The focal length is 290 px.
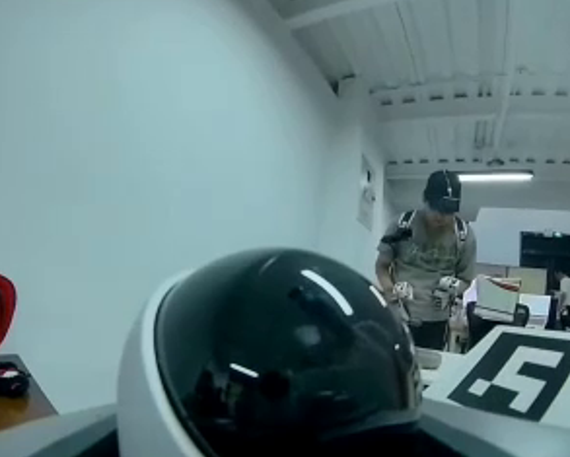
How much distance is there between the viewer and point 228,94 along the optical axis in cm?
140.5

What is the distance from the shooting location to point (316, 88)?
232.0 centimetres

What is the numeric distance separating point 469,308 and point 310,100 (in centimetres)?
218.5

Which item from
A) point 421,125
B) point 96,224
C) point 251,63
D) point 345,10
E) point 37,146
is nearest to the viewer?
point 37,146

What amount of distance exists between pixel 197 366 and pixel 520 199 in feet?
17.251

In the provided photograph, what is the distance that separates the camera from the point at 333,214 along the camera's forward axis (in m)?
2.447

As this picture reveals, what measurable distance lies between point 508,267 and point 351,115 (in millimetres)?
3891

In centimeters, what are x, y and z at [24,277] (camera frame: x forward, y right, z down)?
(63.1, -72.5, 12.0)

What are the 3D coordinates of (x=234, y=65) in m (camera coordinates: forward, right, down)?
(1.446, -0.247, -0.863)

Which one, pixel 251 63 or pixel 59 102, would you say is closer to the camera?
pixel 59 102

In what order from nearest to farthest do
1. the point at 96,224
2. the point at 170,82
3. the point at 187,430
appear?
the point at 187,430
the point at 96,224
the point at 170,82

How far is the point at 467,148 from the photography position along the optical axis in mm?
3767

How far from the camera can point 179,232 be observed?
1149mm

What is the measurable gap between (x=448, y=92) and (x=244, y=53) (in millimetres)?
2290

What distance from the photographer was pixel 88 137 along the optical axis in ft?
2.660

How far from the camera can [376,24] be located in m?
2.071

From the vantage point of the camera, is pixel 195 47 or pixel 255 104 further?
pixel 255 104

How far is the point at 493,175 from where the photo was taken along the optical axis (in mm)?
3482

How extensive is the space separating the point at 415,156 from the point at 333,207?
2.542 meters

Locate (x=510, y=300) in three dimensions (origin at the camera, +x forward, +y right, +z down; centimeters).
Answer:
(205.3, 183.0, 52.9)

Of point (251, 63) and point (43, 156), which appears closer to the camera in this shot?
point (43, 156)

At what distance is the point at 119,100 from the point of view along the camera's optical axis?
2.957 feet

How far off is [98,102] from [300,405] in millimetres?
1085
